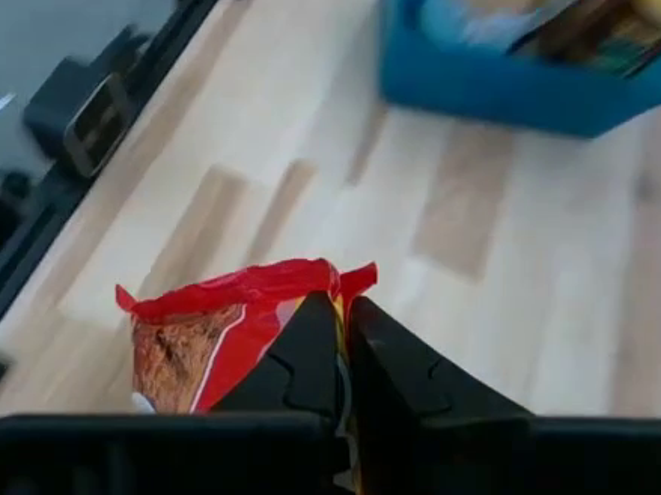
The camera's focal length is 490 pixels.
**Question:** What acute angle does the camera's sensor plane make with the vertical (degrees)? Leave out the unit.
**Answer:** 67

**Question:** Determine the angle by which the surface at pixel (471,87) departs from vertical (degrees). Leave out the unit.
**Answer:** 5

